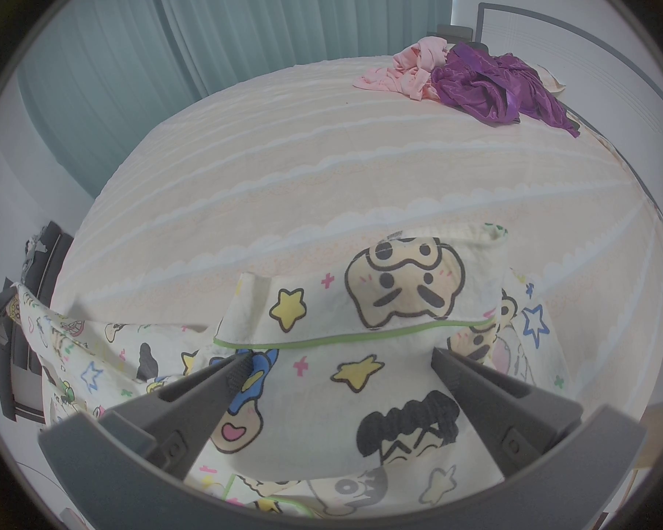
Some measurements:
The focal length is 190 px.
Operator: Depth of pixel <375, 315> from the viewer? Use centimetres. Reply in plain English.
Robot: The camera sees pixel <375, 315> at a depth of 8.1cm.
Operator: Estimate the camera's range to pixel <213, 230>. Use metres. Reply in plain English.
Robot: The z-distance from the camera to pixel <213, 230> is 0.144m.
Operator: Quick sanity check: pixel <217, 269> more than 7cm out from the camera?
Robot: yes
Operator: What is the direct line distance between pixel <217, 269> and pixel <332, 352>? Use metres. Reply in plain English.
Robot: Straight-line distance, pixel <217, 269> to pixel <332, 352>: 0.100m.
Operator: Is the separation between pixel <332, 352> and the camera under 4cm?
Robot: no
